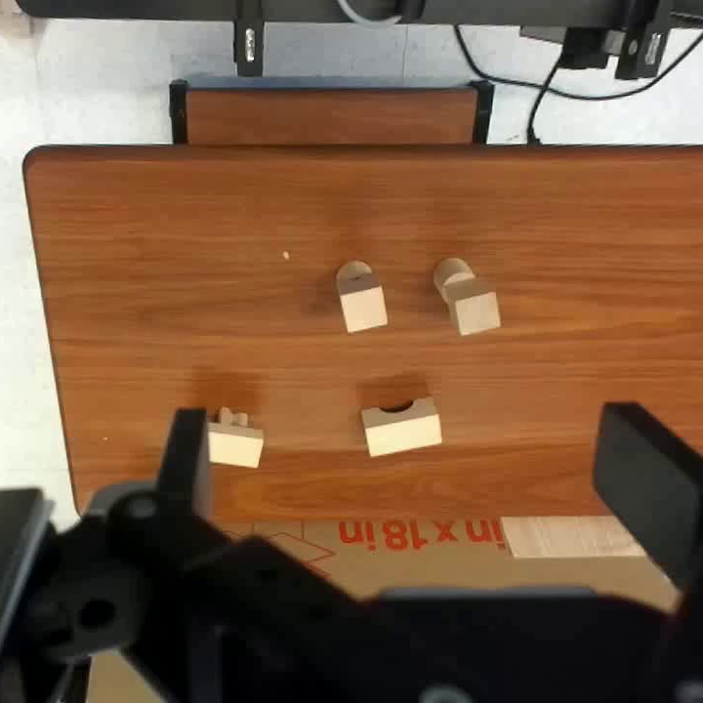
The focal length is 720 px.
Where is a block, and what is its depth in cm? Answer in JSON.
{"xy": [399, 431], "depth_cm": 61.0}
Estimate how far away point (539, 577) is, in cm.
65.1
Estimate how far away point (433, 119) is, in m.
0.951
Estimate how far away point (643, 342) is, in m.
0.597
